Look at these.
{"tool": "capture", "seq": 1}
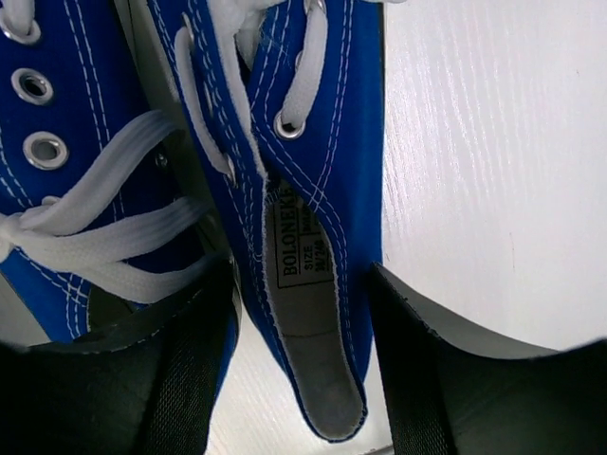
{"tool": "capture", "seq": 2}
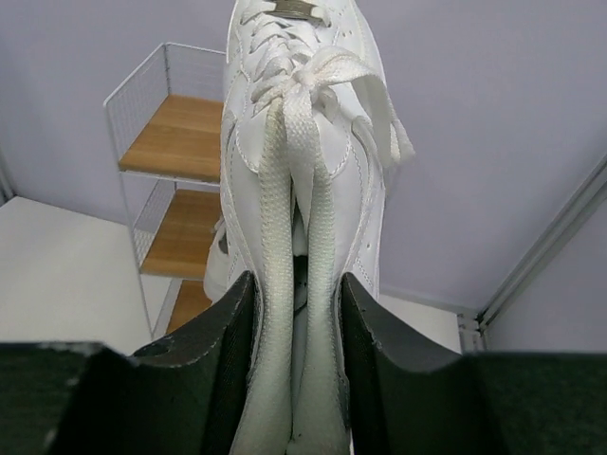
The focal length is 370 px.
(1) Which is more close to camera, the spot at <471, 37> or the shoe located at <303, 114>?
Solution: The shoe located at <303, 114> is nearer.
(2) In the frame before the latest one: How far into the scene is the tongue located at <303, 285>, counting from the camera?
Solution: Around 0.169 metres.
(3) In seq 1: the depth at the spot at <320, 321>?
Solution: About 0.175 metres from the camera.
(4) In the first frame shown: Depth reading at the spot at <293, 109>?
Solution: I'd estimate 0.102 metres.
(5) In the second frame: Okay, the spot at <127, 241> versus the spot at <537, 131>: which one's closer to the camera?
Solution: Closer: the spot at <537, 131>
